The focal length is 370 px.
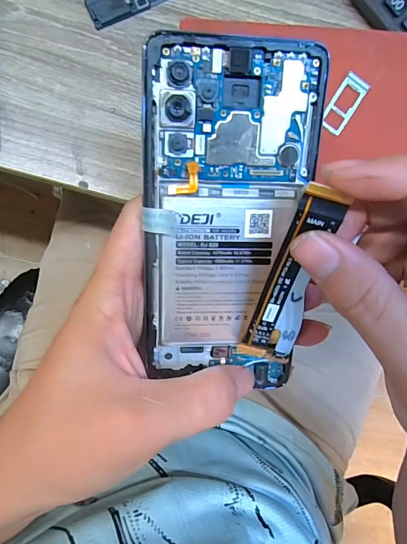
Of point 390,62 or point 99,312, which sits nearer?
point 99,312

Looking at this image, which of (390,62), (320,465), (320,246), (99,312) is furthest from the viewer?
(320,465)

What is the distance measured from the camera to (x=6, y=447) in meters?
0.16

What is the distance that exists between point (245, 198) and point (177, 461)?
0.23m

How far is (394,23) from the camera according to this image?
244mm

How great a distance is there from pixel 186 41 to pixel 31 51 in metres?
0.14

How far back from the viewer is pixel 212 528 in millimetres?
252

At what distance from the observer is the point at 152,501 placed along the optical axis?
0.810ft

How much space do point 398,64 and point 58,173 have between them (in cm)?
21.4

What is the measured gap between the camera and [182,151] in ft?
0.49

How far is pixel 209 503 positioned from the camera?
10.39 inches

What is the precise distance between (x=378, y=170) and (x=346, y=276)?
0.04 m

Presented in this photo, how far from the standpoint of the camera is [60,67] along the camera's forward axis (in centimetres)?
23.0

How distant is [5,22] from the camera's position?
22.3 centimetres

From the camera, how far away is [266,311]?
6.58 inches

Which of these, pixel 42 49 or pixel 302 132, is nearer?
pixel 302 132

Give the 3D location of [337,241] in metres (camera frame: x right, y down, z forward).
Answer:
(0.049, -0.011, 0.134)

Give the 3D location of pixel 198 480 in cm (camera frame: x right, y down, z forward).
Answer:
(-0.4, 15.5, 27.2)

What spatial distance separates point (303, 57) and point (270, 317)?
4.28 inches

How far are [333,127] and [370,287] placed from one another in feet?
0.40

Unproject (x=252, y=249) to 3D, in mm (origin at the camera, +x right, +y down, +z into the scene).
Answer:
(22, -10, 165)

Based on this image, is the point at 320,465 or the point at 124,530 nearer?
the point at 124,530

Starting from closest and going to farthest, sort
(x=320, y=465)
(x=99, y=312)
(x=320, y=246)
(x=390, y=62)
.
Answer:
(x=320, y=246), (x=99, y=312), (x=390, y=62), (x=320, y=465)
